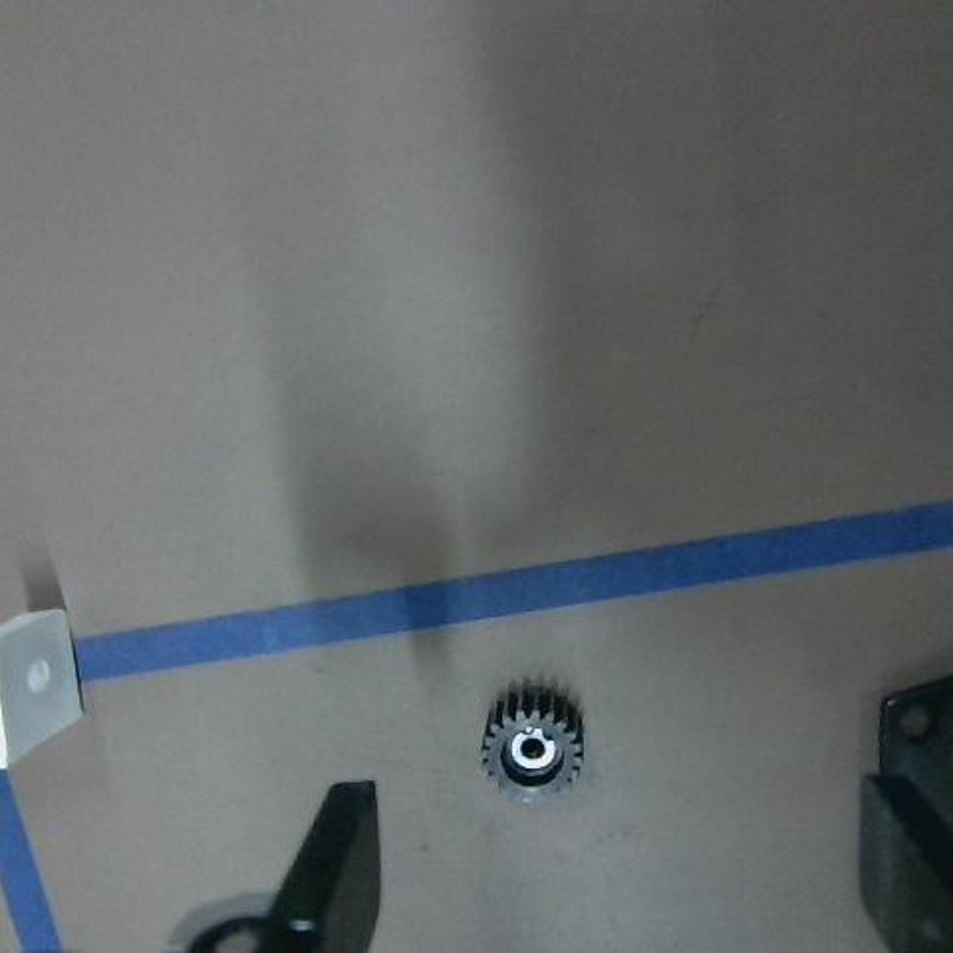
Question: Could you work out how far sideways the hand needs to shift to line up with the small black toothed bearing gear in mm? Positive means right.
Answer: -15

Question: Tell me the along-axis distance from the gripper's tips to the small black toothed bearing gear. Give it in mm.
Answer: 36

